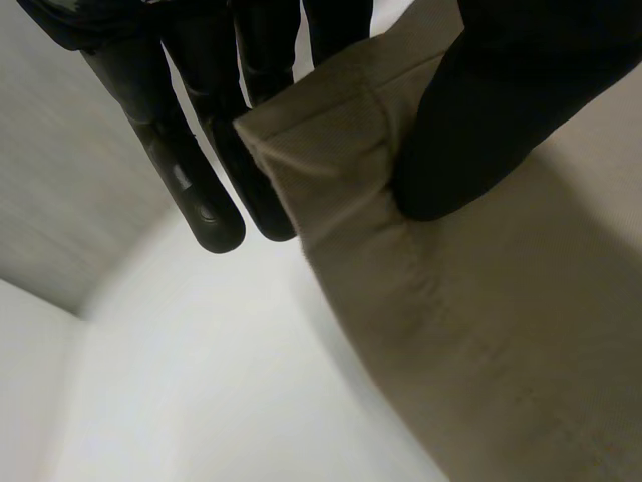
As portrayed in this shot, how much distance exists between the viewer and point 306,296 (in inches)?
11.23

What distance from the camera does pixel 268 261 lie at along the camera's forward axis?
350mm

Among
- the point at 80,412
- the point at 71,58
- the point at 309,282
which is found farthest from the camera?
the point at 71,58

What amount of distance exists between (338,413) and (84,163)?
58.1 centimetres

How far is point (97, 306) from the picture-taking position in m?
0.62

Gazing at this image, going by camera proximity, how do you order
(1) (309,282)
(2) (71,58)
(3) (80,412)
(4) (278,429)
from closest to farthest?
(4) (278,429) < (1) (309,282) < (3) (80,412) < (2) (71,58)

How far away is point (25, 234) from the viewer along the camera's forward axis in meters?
0.61

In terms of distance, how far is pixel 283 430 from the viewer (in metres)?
0.23

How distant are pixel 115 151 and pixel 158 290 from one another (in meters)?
0.27

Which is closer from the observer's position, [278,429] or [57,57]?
[278,429]

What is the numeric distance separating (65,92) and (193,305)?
1.306 ft

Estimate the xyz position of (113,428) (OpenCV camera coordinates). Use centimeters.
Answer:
(-19.2, 17.0, 36.1)

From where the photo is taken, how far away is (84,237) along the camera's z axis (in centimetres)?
64.3

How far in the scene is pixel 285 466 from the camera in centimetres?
21.3

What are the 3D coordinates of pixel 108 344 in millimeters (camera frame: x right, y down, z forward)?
(-268, 126, 492)

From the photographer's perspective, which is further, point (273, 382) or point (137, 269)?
point (137, 269)

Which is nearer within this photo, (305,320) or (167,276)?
(305,320)

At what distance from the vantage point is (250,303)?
32.8 cm

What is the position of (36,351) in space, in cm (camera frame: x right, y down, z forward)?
(-39.7, 15.0, 54.3)

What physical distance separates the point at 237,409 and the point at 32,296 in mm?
546

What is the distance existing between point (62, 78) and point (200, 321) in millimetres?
434

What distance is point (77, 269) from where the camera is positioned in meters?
0.66

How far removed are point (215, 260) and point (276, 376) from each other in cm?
20.0
